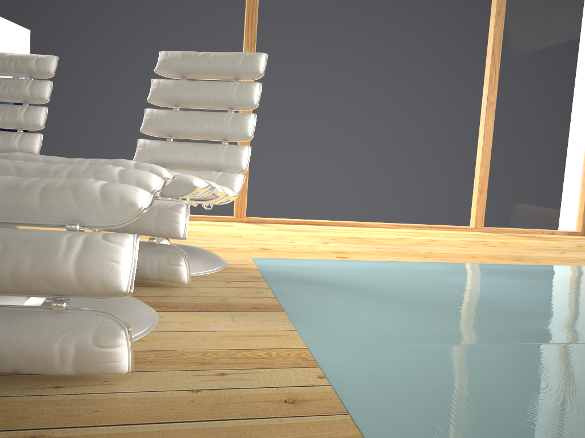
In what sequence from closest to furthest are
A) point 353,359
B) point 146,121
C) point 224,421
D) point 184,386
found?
1. point 224,421
2. point 184,386
3. point 353,359
4. point 146,121

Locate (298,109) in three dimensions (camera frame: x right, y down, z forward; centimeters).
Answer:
(4, -67, 361)

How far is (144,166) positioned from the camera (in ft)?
4.58

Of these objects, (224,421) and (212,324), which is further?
(212,324)

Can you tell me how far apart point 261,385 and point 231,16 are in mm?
2942

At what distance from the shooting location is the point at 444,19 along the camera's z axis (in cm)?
377

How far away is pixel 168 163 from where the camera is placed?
234cm

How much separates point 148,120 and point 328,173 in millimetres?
1622

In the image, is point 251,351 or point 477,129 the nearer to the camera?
point 251,351

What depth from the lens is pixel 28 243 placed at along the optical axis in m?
0.95

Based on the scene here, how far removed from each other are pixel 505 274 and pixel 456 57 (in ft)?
6.72

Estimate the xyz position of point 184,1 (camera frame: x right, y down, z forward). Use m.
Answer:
(-0.72, -1.35, 3.38)

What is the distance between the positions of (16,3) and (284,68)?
1.74 m

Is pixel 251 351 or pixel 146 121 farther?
pixel 146 121

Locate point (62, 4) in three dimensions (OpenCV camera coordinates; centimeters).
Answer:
(-147, -127, 323)

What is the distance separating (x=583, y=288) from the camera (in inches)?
85.9

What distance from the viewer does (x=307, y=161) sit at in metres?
3.66

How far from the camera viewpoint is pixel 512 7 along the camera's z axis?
12.7ft

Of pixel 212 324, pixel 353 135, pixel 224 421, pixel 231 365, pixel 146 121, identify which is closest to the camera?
pixel 224 421

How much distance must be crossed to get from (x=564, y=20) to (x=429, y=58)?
119 cm

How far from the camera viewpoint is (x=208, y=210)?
3.55m

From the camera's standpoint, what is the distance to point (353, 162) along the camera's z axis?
12.3ft

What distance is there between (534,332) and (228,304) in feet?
3.07
